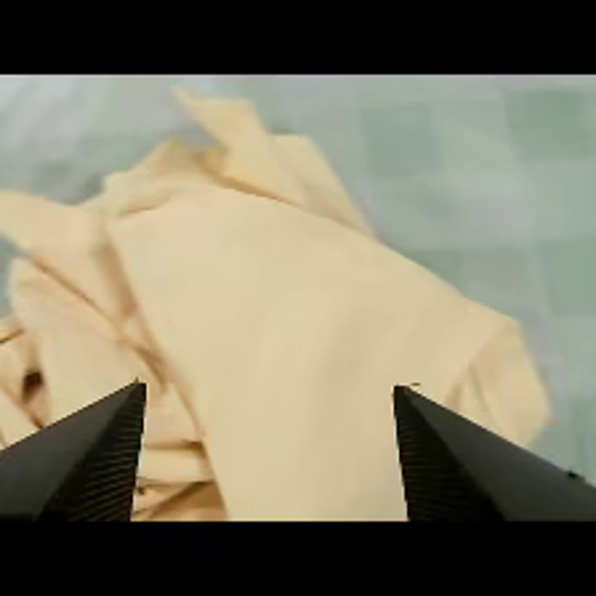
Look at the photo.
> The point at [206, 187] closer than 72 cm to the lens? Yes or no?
yes
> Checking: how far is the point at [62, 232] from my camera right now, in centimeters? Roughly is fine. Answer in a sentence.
The depth of the point at [62, 232] is 34 cm.
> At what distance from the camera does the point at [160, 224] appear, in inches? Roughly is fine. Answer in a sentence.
The point at [160, 224] sits 13 in from the camera.
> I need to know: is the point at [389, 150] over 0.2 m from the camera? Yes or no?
yes
